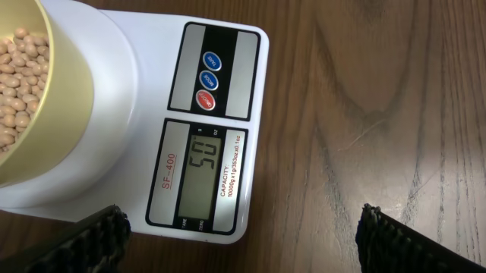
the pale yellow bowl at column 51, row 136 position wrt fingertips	left: 3.6 inches, up: 0.9 inches and forward: 1.3 inches
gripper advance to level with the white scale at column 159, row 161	2.5 inches
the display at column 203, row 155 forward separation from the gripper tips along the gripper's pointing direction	2.7 inches
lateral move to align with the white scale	left: 2.1 inches
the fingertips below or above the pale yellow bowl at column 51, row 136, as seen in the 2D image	below
